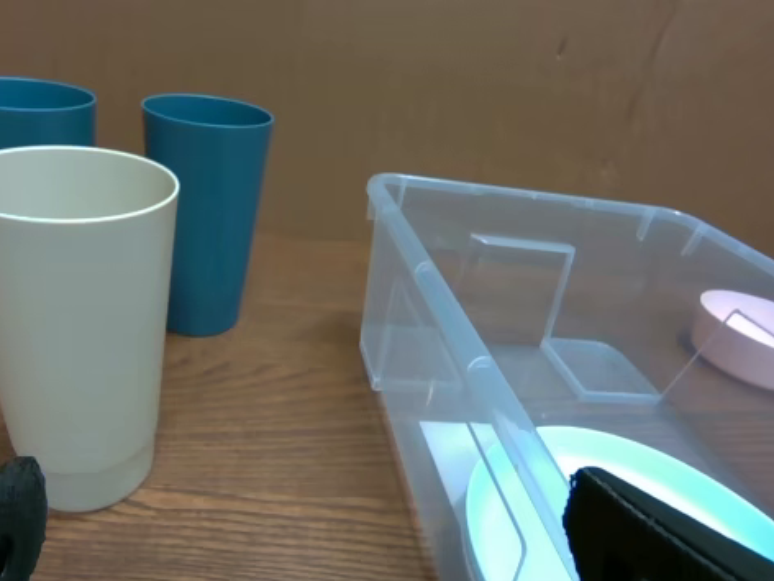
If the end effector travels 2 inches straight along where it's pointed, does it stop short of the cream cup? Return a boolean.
true
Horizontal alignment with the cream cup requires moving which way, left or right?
I'm going with left.
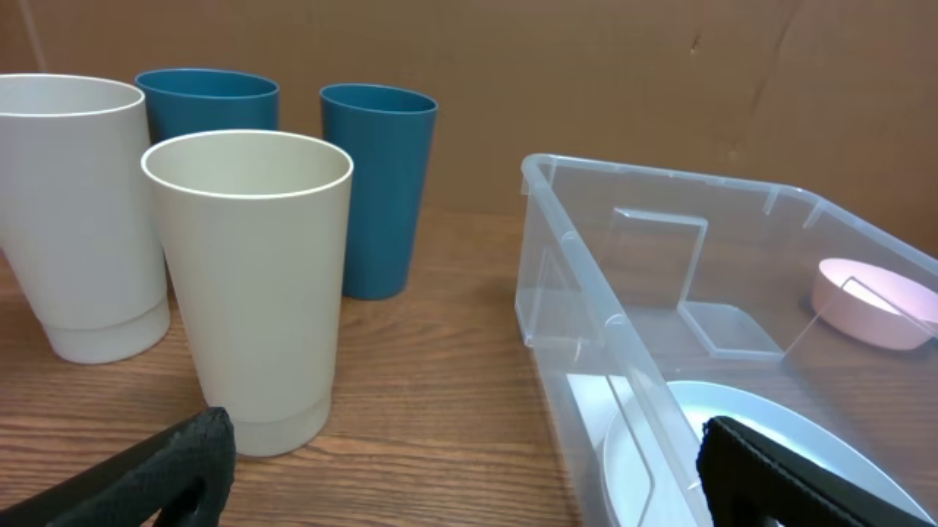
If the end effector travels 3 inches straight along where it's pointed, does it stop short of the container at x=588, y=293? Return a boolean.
true
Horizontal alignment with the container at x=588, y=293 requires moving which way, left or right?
I'm going with right.
